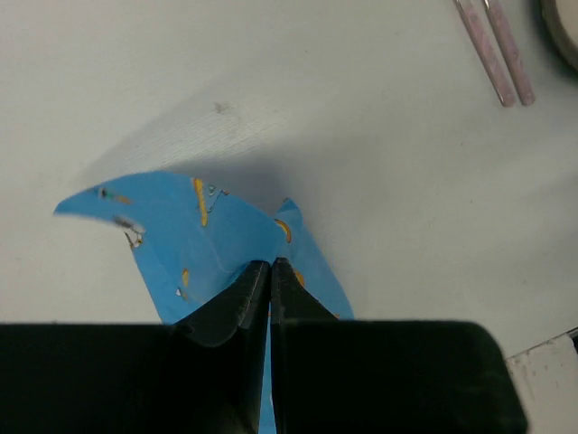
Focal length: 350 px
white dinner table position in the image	(361, 117)
